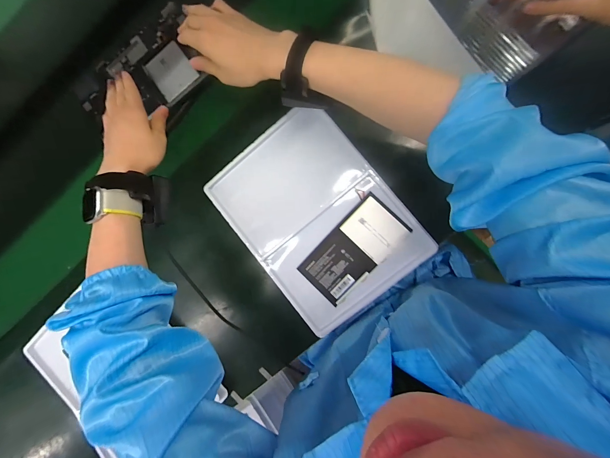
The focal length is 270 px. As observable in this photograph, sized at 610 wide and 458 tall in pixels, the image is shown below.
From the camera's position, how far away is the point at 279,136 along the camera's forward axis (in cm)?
44.1

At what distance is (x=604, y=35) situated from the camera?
1.190ft

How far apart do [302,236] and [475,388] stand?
305mm

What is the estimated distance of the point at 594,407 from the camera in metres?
0.157

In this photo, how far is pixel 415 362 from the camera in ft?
0.730

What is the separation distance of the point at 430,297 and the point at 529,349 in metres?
0.129

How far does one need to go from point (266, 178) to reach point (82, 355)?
32.1 centimetres

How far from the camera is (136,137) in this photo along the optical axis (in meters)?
0.339

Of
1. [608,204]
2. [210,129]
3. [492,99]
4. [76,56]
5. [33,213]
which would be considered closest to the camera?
[608,204]

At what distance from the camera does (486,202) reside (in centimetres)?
22.9

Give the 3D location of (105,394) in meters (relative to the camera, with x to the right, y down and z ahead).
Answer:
(-0.184, 0.153, 0.245)

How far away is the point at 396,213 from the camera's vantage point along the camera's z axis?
421 mm

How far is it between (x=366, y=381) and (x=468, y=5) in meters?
0.491

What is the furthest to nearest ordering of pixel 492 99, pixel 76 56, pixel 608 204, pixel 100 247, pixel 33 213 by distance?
pixel 33 213, pixel 76 56, pixel 100 247, pixel 492 99, pixel 608 204

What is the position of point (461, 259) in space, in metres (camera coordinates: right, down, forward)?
(0.302, 0.058, 0.512)

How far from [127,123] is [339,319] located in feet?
1.373

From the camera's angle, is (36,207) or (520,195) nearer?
(520,195)

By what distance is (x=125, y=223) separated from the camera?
1.004ft

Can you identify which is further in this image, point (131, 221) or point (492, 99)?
point (131, 221)

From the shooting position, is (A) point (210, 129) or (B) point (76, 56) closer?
(A) point (210, 129)

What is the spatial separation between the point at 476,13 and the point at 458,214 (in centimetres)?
32.5

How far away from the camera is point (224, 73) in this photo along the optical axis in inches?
13.51

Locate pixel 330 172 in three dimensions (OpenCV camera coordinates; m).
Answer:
(0.042, -0.092, 0.434)
